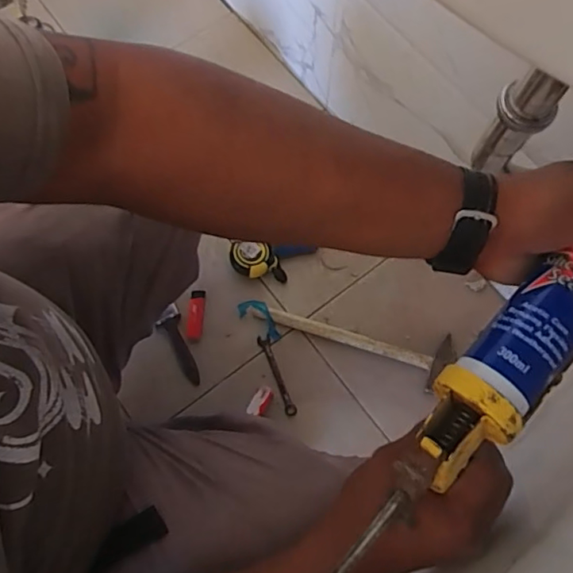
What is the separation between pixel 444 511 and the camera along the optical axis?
341mm

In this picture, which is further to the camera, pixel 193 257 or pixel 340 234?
pixel 193 257

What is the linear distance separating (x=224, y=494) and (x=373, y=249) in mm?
243

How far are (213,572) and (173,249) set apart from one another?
0.33 meters

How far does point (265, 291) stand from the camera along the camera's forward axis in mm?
920

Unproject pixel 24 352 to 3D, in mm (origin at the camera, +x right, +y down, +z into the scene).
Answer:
(-172, 43, 356)

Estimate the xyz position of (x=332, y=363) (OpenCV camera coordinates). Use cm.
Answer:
(7.5, 12.4, 88.1)

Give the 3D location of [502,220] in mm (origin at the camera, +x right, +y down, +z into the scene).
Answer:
(130, -40, 325)

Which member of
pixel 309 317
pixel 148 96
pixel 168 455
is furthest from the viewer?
pixel 309 317

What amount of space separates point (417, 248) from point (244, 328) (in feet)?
1.92

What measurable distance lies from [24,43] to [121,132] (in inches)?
2.32

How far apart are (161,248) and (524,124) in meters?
0.37

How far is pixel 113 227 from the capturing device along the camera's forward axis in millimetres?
522

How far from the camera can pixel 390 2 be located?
2.326 ft

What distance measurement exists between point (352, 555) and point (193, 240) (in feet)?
1.37

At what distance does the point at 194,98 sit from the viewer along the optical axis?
0.29 metres

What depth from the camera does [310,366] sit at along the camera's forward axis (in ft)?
2.90

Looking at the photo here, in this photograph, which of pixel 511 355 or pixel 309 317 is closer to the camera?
pixel 511 355

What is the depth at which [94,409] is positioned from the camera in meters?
0.40

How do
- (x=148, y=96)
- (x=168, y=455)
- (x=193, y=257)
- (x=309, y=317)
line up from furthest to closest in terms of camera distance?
(x=309, y=317), (x=193, y=257), (x=168, y=455), (x=148, y=96)

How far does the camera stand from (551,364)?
31.8cm

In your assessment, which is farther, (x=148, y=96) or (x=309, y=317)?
(x=309, y=317)

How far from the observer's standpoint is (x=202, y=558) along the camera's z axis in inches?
16.18
